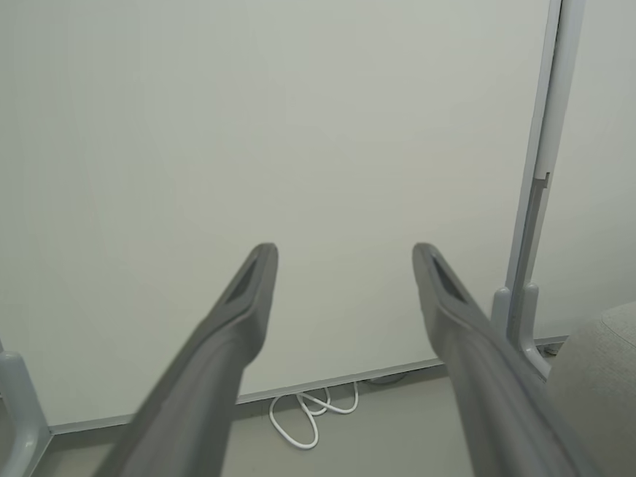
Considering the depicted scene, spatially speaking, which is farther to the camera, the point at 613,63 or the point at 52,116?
the point at 613,63

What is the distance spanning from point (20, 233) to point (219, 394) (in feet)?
2.18

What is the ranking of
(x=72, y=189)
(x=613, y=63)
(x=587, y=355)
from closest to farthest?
(x=587, y=355) < (x=72, y=189) < (x=613, y=63)

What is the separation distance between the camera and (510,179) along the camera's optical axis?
69.1 centimetres

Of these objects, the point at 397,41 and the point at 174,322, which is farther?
the point at 174,322

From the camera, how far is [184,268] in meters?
0.64

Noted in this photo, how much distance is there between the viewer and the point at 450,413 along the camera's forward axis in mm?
757

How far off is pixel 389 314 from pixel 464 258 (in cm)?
20.0

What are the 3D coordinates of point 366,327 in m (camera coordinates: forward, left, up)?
(0.744, -0.104, -0.186)

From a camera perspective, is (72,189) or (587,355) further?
(72,189)

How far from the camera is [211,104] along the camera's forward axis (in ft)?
1.83

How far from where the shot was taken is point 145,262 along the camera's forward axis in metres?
0.62

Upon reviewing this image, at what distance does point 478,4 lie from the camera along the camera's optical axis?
56.7 cm

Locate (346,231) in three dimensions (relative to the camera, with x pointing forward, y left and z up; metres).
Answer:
(0.665, -0.056, 0.013)

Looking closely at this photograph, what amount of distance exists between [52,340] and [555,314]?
1.07 m

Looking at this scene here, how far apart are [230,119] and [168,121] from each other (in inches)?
3.53

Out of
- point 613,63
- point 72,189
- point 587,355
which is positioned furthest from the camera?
point 613,63

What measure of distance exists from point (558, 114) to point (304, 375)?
74.8cm

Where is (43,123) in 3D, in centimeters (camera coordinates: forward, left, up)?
(53.1, 39.1, 16.5)

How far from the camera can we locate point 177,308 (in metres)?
0.66

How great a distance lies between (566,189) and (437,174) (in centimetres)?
32.4

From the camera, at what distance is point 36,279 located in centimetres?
60.1

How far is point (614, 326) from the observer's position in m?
0.47
